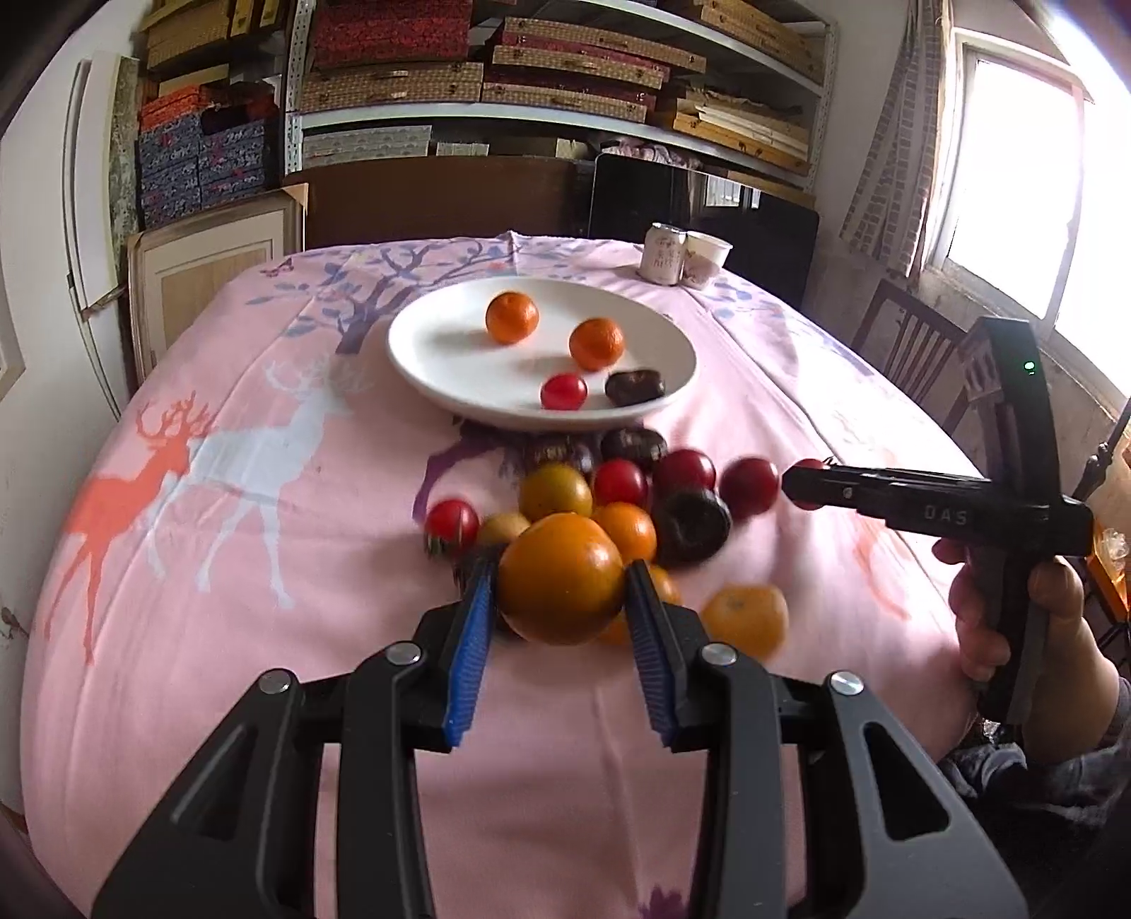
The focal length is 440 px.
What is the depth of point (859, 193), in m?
1.128
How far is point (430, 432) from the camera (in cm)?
28.3
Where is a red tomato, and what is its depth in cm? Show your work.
Location: (563, 391)
Endpoints: (540, 391), (587, 391)
Apparent size = 587 − 540 = 47 px
Physical size ≈ 3.2 cm
Depth = focal length × physical size ÷ apparent size = 440 × 3.2 ÷ 47 = 30.0 cm
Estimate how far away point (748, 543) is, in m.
0.242
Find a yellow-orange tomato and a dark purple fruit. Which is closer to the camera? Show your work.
Yellow-orange tomato: pixel (561, 579), depth ≈ 10.4 cm
Dark purple fruit: pixel (634, 387), depth ≈ 30.3 cm
Comparison: 10.4 < 30.3
Answer: yellow-orange tomato
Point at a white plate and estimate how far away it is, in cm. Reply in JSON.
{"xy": [439, 353], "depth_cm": 35.0}
